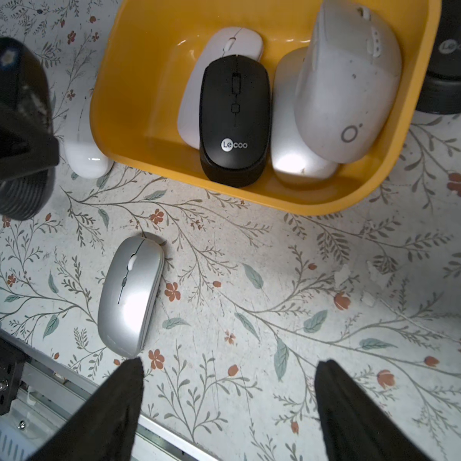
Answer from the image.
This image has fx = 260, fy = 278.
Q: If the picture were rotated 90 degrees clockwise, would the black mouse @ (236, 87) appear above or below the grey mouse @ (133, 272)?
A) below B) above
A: A) below
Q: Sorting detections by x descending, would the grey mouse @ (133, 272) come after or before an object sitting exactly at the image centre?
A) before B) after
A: B) after
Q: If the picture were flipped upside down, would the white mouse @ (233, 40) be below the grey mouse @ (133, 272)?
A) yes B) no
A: A) yes
